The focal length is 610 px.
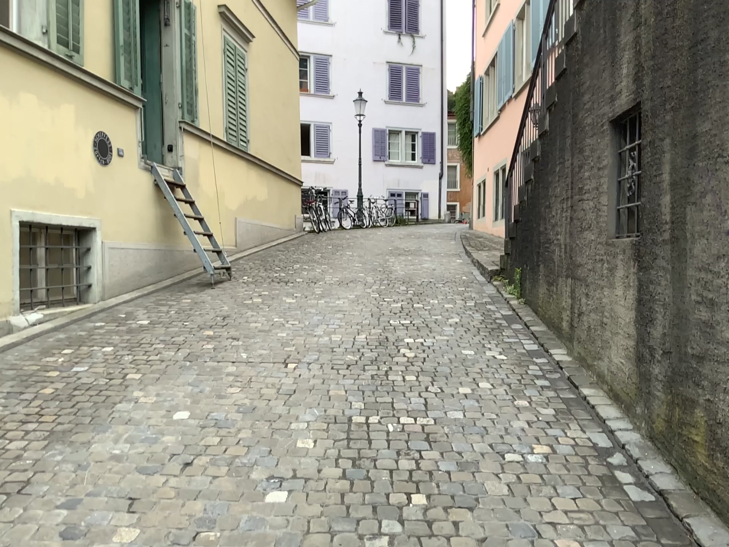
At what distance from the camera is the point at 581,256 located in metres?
4.25

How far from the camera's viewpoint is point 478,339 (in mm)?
4938

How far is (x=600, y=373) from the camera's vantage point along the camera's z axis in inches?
152

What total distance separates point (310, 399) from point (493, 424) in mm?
1079

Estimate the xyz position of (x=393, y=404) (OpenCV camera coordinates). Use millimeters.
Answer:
(204, 772, 3578)

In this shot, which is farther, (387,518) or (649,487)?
(649,487)

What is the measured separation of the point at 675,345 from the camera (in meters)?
2.81

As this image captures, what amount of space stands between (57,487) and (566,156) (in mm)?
4005

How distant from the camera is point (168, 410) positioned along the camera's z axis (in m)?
3.42

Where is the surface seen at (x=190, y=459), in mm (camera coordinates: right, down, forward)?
(-796, 877, 2875)

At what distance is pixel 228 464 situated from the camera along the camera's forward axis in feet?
9.30

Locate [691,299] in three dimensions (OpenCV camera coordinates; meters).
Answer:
(1.45, 0.11, 2.63)

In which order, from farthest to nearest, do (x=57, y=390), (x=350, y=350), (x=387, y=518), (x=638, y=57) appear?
(x=350, y=350), (x=57, y=390), (x=638, y=57), (x=387, y=518)

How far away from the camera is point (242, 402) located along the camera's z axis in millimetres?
3582

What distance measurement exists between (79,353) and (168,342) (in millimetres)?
634

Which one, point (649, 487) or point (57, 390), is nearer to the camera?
point (649, 487)

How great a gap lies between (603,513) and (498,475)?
471mm

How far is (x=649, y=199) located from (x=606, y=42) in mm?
1254

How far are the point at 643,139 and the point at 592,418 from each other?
5.08ft

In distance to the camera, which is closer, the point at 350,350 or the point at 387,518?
the point at 387,518

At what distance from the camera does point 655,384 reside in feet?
9.97

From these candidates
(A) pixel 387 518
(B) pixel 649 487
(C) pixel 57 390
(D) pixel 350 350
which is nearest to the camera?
(A) pixel 387 518

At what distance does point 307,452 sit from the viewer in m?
2.97
